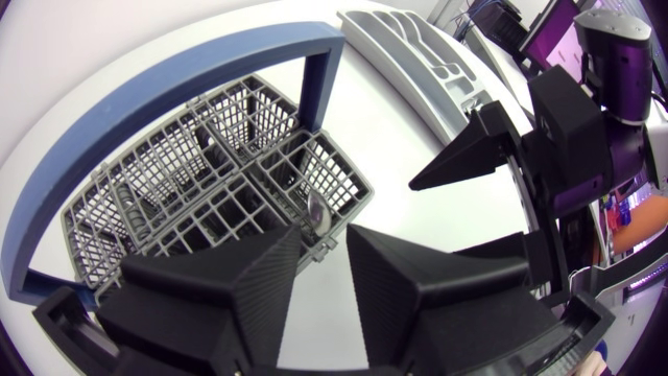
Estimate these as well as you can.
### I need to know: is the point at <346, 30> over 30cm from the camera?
Yes.

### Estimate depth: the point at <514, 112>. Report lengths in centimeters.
55.8cm or so.

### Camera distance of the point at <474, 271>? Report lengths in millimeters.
It's 38mm away.

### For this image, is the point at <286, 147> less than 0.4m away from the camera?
Yes.

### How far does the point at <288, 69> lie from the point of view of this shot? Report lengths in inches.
About 14.5in from the camera.

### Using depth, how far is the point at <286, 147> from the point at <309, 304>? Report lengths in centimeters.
It comes to 17.3cm.

